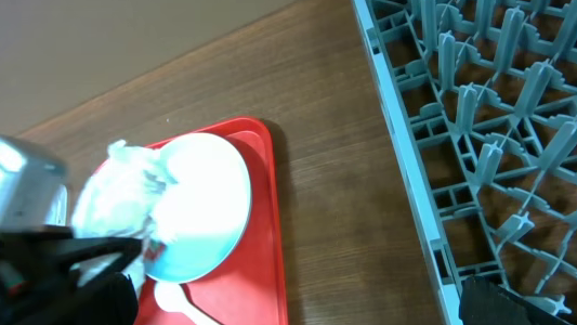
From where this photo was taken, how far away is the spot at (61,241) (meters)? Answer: About 0.22 meters.
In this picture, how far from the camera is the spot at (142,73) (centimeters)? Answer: About 58 centimeters.
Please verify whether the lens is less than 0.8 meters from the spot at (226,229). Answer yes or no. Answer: Yes.
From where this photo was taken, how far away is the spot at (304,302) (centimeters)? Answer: About 35 centimeters.
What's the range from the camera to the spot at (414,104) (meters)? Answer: About 0.37 meters.
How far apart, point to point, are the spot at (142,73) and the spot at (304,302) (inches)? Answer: About 17 inches.
